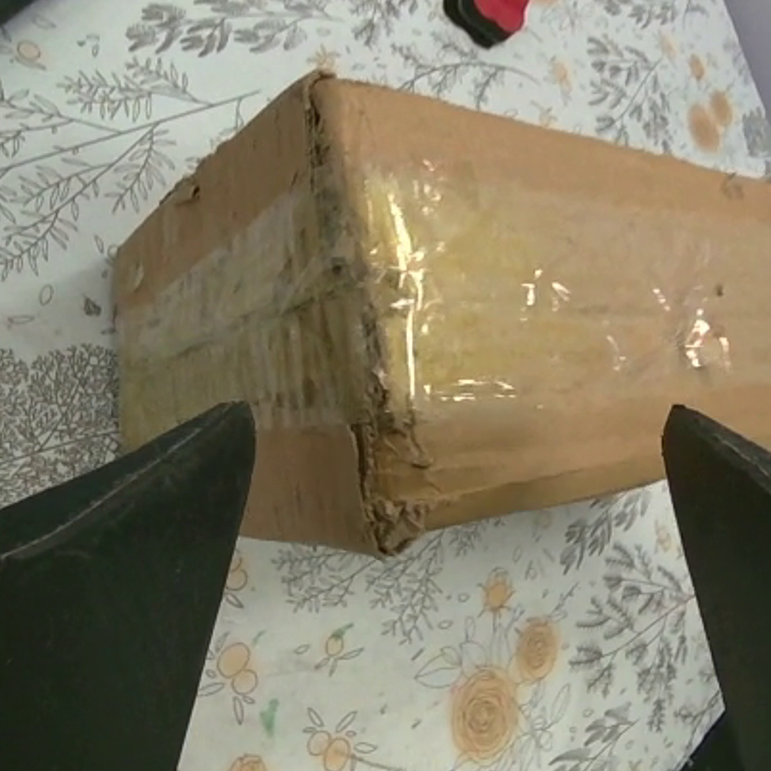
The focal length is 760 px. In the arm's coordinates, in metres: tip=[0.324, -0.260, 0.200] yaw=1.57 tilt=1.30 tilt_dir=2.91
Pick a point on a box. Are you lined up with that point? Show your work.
Box: pixel (463, 307)
Spot straight below the gripper: (448, 426)
Gap right in the picture ≈ 0.002 m
Gap up in the picture ≈ 0.026 m
Picture right, in the arm's axes = (cos(yaw), sin(yaw)) = (cos(1.57), sin(1.57)) = (0.001, 1.000)
Picture up, in the arm's axes = (-sin(yaw), cos(yaw)) = (-1.000, 0.001)
Move = gap right × picture right + gap up × picture up = 0.002 × (0.001, 1.000) + 0.026 × (-1.000, 0.001) = (-0.026, 0.002) m
Target = tip + move = (0.324, -0.260) + (-0.026, 0.002) = (0.298, -0.258) m
Length of the move = √((-0.026)² + 0.002²) = 0.026 m
Lined up (within 0.02 m)? 0.026 ≥ 0.02, so no
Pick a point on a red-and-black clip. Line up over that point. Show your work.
Red-and-black clip: pixel (488, 4)
Spot straight below the gripper: (448, 426)
Gap right in the picture ≈ 0.132 m
Gap up in the picture ≈ 0.283 m
Picture right, in the arm's axes = (cos(yaw), sin(yaw)) = (cos(1.57), sin(1.57)) = (0.001, 1.000)
Picture up, in the arm's axes = (-sin(yaw), cos(yaw)) = (-1.000, 0.001)
Move = gap right × picture right + gap up × picture up = 0.132 × (0.001, 1.000) + 0.283 × (-1.000, 0.001) = (-0.283, 0.132) m
Target = tip + move = (0.324, -0.260) + (-0.283, 0.132) = (0.041, -0.128) m
Length of the move = √((-0.283)² + 0.132²) = 0.312 m
Lined up already (within 0.02 m)? 0.312 ≥ 0.02, so no
